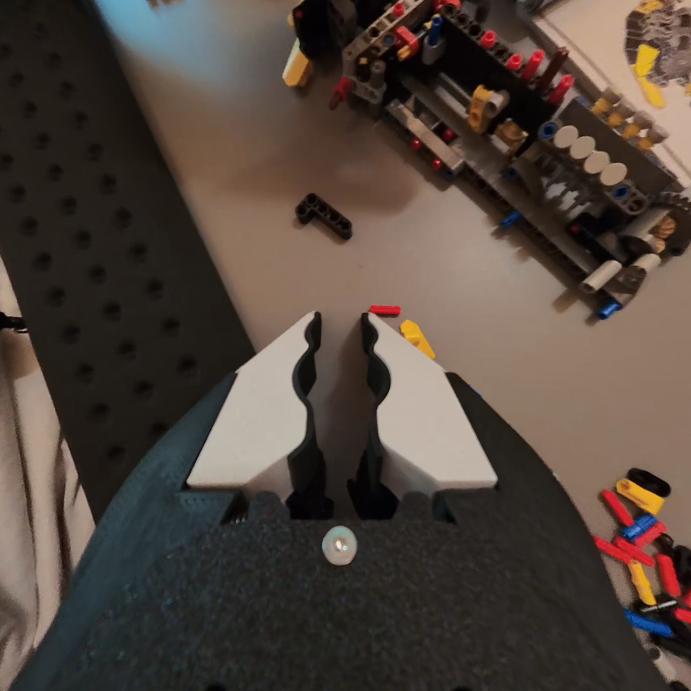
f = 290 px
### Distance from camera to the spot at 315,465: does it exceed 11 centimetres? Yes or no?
No

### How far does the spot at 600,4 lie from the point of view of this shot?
16.0 centimetres

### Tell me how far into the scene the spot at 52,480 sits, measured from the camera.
16.4 centimetres

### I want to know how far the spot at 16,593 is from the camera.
15.1 centimetres

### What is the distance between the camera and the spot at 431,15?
15.2 centimetres

